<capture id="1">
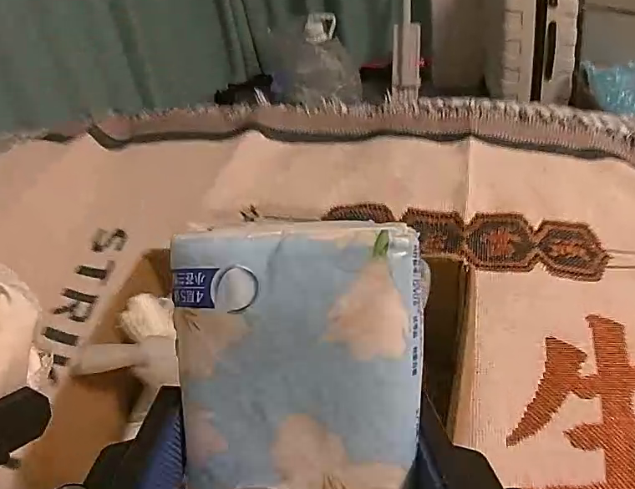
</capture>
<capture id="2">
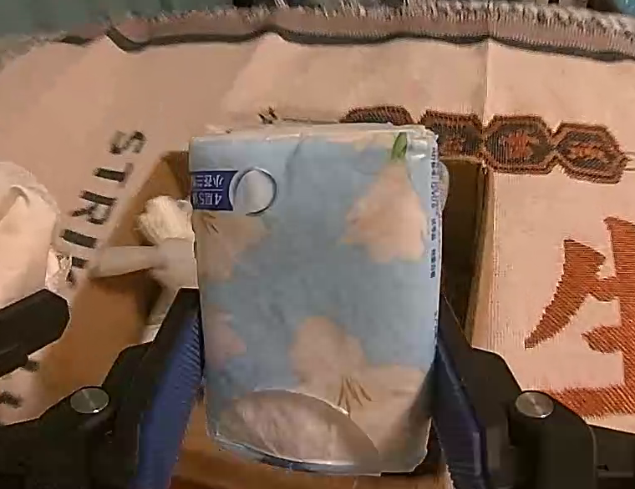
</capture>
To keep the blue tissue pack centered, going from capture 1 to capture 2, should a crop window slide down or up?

Up.

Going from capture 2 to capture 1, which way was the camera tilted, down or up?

Up.

